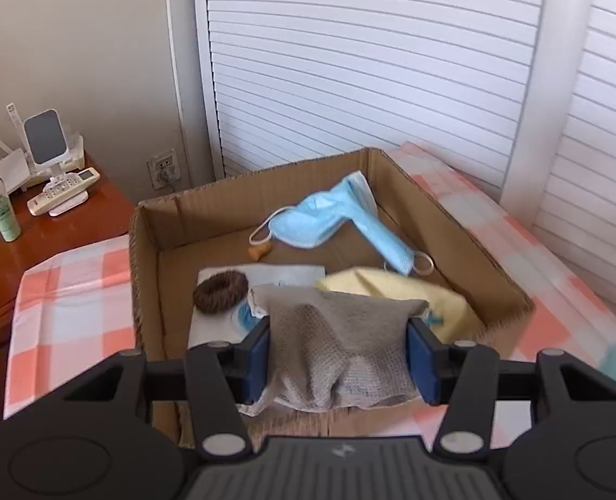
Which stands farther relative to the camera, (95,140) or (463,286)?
(95,140)

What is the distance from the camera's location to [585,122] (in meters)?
0.34

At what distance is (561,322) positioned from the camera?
12.45 inches

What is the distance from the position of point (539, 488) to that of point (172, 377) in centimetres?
8.3

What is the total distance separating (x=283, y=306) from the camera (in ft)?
0.48

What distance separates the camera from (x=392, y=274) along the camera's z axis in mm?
328

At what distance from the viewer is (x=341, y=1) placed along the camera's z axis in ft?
1.74

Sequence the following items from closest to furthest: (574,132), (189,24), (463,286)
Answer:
1. (463,286)
2. (574,132)
3. (189,24)

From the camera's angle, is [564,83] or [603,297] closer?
[564,83]

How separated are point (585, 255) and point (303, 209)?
1.140ft

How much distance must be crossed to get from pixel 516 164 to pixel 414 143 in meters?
0.18

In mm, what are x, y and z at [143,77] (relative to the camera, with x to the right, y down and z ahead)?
(-393, -396, 832)

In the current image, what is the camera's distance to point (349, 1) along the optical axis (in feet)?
1.71

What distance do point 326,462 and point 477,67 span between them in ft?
1.66

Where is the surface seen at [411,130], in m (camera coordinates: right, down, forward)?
(0.151, -0.177, 0.568)

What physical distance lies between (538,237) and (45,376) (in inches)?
22.15

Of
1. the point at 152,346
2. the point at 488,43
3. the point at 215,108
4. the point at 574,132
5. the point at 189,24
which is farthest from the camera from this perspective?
the point at 215,108

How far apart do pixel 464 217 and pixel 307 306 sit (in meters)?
0.35

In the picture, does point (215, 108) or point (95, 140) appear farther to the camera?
point (215, 108)

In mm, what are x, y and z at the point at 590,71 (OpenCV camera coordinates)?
(283, -180, 307)

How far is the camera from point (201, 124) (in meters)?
0.99

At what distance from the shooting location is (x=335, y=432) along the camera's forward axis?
0.23 metres

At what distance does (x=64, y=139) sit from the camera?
1.832ft
